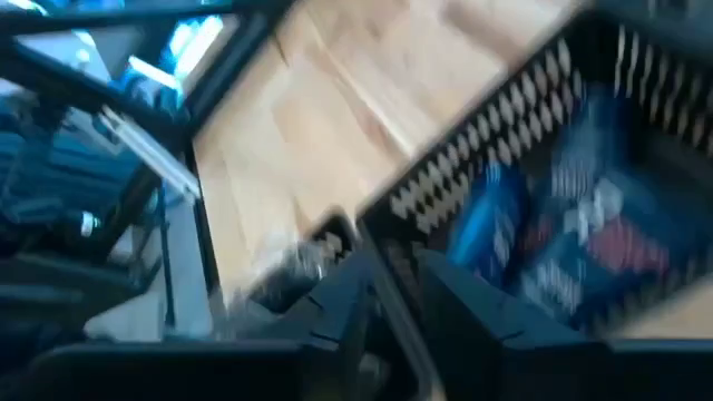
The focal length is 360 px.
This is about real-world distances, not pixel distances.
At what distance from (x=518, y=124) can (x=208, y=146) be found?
1.349 ft

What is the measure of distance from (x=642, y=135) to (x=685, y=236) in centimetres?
5.6

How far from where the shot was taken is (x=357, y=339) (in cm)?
8.4

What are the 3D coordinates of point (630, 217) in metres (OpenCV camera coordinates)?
(0.111, 0.007, 0.150)

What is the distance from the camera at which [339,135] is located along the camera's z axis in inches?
12.72

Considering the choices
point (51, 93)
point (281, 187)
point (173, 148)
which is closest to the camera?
point (281, 187)

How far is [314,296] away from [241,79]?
1.557ft

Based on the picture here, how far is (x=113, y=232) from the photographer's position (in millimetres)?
563

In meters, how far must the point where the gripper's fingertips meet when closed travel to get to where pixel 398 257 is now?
0.087

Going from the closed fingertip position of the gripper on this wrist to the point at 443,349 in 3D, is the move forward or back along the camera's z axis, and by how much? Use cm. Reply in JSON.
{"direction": "back", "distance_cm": 2.4}

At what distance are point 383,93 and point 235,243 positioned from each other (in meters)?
0.211

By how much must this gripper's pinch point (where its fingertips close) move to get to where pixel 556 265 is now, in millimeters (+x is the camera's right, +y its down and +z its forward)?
(75, 10, 50)

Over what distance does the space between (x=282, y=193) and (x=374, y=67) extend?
0.473 feet

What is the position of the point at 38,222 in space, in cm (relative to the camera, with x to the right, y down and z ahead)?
(-48.0, 3.1, 53.0)

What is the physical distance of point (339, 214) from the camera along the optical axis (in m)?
0.215

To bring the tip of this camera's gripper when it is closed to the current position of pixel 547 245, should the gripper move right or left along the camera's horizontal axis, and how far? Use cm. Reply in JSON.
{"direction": "right", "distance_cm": 7.3}

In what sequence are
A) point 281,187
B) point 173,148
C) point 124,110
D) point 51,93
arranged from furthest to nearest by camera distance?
point 173,148
point 124,110
point 51,93
point 281,187

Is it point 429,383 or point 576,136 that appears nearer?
point 429,383

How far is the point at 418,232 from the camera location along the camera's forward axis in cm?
22.2

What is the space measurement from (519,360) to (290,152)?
13.05 inches

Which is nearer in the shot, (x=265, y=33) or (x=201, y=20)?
(x=201, y=20)

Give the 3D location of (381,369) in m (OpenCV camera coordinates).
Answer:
(0.009, 0.086, 0.186)

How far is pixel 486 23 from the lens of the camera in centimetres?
26.0

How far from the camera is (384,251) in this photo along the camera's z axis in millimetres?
191

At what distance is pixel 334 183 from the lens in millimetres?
306

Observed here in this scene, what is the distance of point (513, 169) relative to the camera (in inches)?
7.43
